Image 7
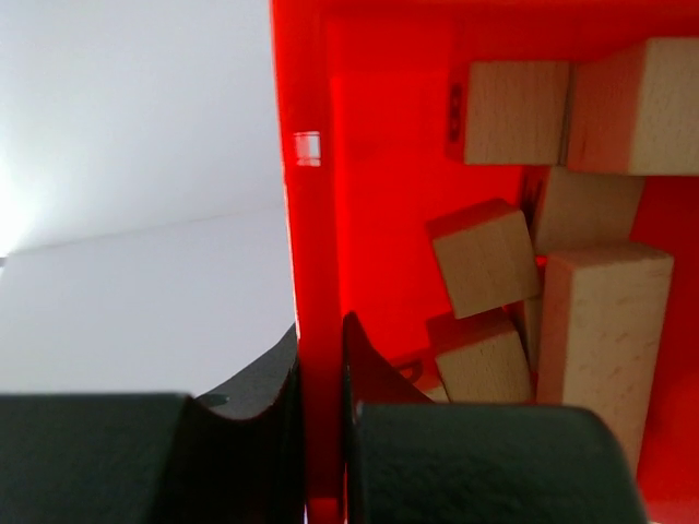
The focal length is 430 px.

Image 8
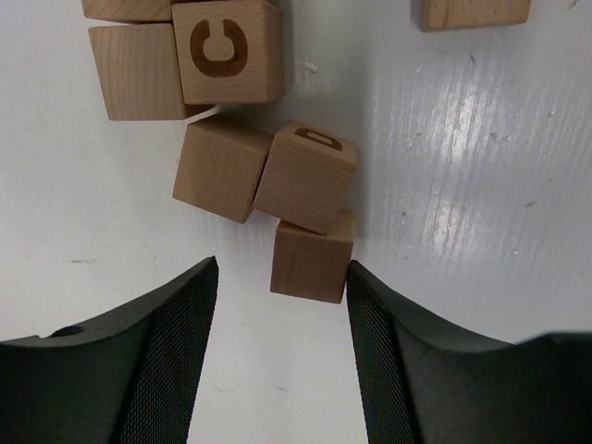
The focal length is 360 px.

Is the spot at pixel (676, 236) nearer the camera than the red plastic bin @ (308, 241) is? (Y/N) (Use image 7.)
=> N
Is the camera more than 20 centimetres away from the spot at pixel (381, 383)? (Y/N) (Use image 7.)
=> N
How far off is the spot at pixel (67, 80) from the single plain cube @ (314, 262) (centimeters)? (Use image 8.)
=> 13.1
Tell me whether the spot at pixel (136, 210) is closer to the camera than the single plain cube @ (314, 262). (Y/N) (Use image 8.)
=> N
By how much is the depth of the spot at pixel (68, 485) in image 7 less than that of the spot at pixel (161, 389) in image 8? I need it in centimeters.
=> 6.1
